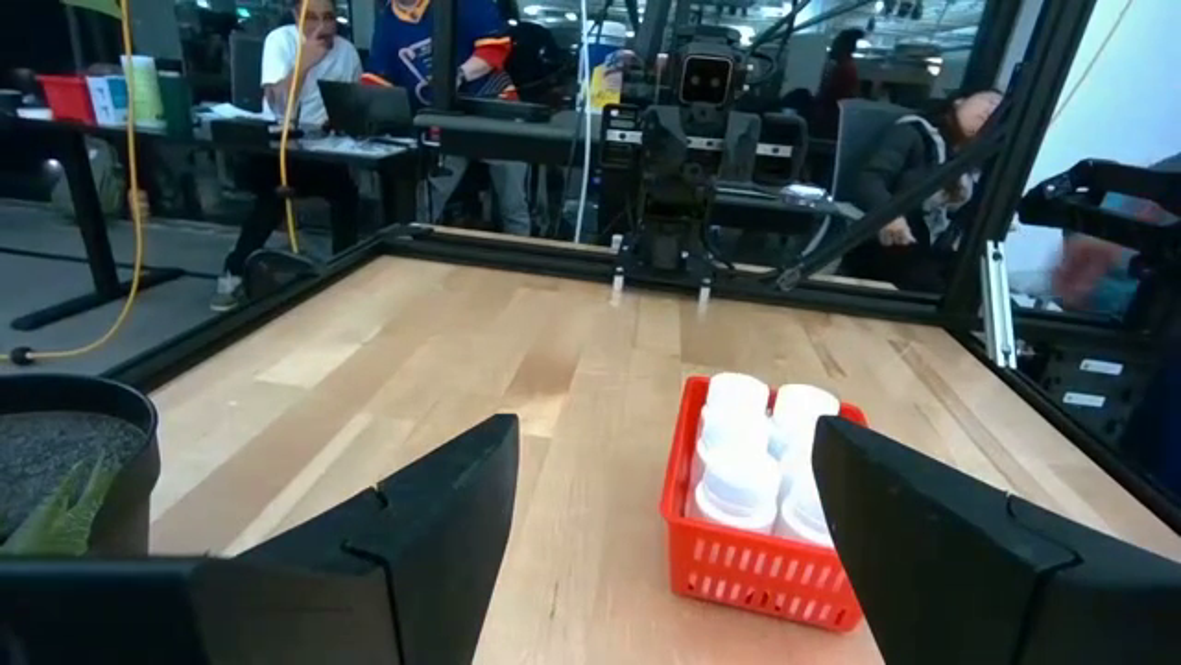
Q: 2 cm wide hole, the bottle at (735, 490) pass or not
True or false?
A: false
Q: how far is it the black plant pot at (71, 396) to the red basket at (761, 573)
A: I get 32 cm.
